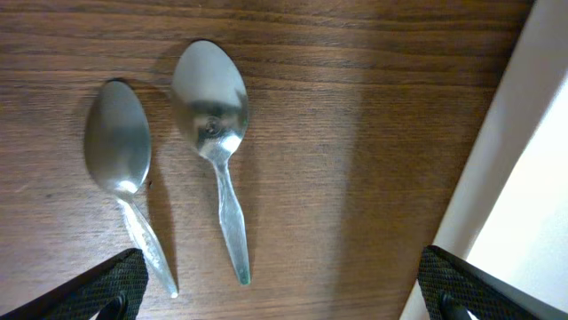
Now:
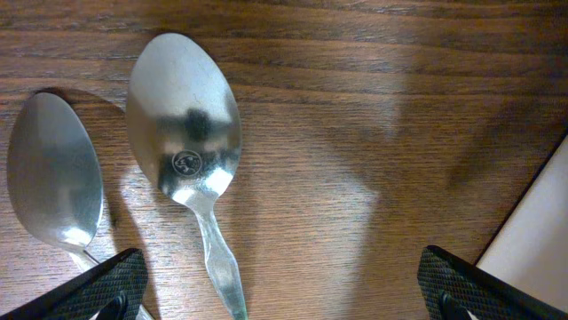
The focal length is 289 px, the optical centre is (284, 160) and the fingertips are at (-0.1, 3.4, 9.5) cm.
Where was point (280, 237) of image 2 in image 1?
[277, 200]
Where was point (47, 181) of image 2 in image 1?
[112, 147]
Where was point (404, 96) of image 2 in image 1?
[363, 85]
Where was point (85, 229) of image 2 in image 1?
[134, 182]
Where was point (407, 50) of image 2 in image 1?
[362, 52]
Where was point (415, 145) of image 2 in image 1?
[376, 123]
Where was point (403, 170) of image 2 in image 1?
[369, 143]
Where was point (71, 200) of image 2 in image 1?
[127, 160]
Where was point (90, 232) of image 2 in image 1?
[137, 184]
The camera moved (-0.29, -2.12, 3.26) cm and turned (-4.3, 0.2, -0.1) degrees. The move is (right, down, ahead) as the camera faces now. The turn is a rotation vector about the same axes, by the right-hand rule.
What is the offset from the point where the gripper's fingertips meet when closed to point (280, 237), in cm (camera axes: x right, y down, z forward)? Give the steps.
Same point in image 1: (277, 200)
Lens distortion: small
Corrected for the turn = (277, 200) rotated by (4.3, -0.2, 0.1) degrees = (276, 178)
Shift in y = 178 - 237 = -59 px
Pixels from centre = 178 - 160 = 18 px
Depth = (focal length × move down - pixels from centre × move ahead) / shift = (289 × (-2.12) - 18 × 3.26) / (-59) = (-612.68 - 58.68) / (-59) = -671.36 / (-59) = 11.4 cm
Right of the camera = (x - centre x) × depth / focal length = (280 - 284) × 11.4 / 289 = -0.2 cm
Down from the camera = (y - centre y) × depth / focal length = (237 - 160) × 11.4 / 289 = 3.0 cm
Offset = (right, down, depth) - fingertips = (-0.2, 3.0, 11.4) - (-0.1, 3.4, 9.5) = (-0.1, -0.4, 1.9) cm
Is that point where the fingertips would close? no
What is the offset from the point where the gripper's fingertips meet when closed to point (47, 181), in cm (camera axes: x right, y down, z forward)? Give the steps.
Same point in image 1: (112, 147)
Lens distortion: small
Corrected for the turn = (112, 147) rotated by (4.3, -0.2, 0.1) degrees = (110, 125)
Shift in x = 110 - 47 = 63 px
Pixels from centre = 110 - 284 = -174 px
Depth = (focal length × move right - pixels from centre × move ahead) / shift = (289 × (-0.29) - (-174) × 3.26) / 63 = (-83.81 - (-567.24)) / 63 = 483.43 / 63 = 7.7 cm
Right of the camera = (x - centre x) × depth / focal length = (47 - 284) × 7.7 / 289 = -6.3 cm
Down from the camera = (y - centre y) × depth / focal length = (181 - 160) × 7.7 / 289 = 0.6 cm
Offset = (right, down, depth) - fingertips = (-6.3, 0.6, 7.7) - (-0.1, 3.4, 9.5) = (-6.2, -2.8, -1.8) cm
Is that point where the fingertips would close? no
